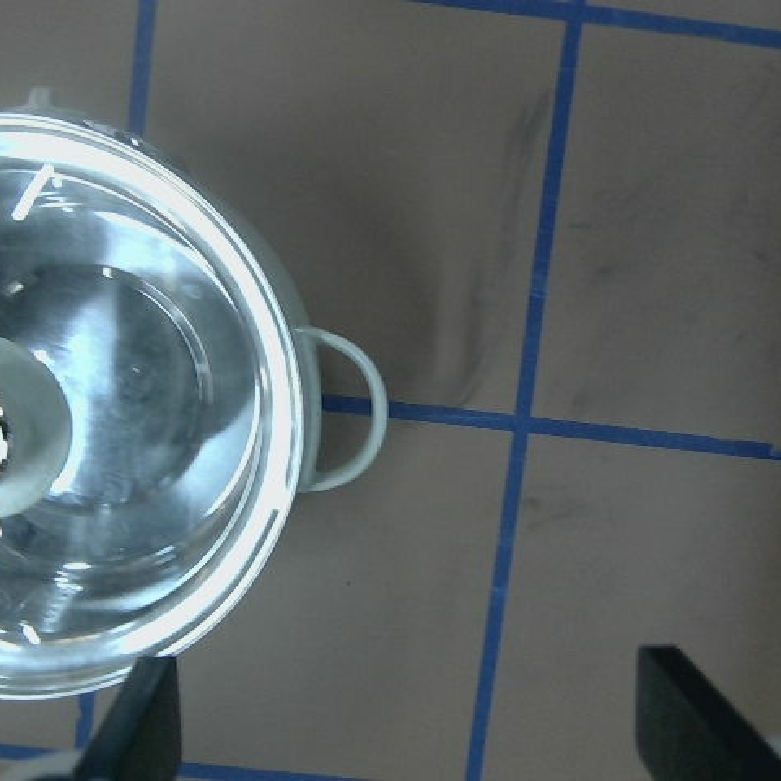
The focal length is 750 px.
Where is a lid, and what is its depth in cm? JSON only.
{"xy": [126, 334], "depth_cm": 39.3}
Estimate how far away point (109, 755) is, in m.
0.110
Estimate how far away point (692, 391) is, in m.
0.448
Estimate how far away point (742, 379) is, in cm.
44.8
